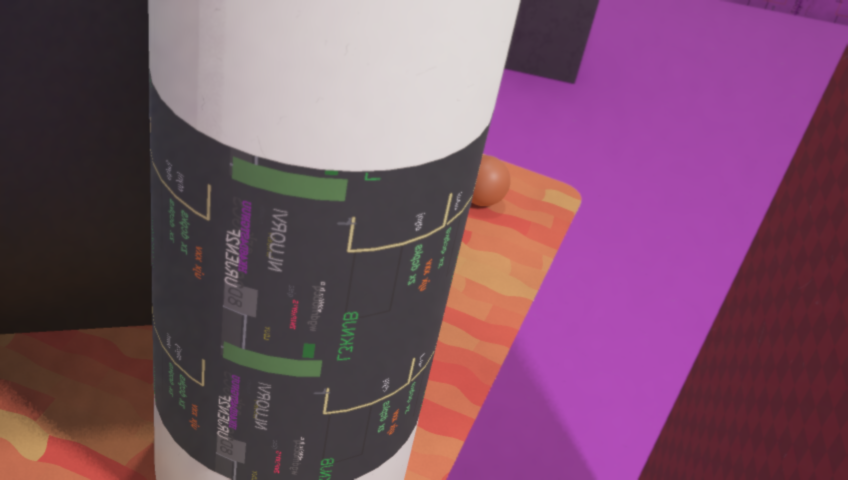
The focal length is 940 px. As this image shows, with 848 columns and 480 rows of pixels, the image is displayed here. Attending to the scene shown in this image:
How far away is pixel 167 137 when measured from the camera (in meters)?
0.22

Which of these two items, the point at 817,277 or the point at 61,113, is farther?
the point at 817,277

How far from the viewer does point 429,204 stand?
0.23 m

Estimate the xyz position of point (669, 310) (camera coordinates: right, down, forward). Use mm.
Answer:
(435, 125, 1668)

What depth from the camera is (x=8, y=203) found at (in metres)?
0.33

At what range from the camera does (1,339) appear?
35.9 centimetres

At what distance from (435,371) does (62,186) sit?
159mm

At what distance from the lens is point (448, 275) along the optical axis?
261 mm

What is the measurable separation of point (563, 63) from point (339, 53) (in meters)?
2.14

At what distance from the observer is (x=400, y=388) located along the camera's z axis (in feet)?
0.89

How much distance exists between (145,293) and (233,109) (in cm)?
18.2

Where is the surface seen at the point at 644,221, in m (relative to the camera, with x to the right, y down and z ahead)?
(0.439, -0.037, 1.877)

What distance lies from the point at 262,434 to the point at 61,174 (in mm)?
126

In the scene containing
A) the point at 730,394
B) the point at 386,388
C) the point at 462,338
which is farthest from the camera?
the point at 730,394

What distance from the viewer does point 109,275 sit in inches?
14.03

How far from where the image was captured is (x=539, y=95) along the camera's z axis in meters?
2.22

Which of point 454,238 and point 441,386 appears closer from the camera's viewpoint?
point 454,238
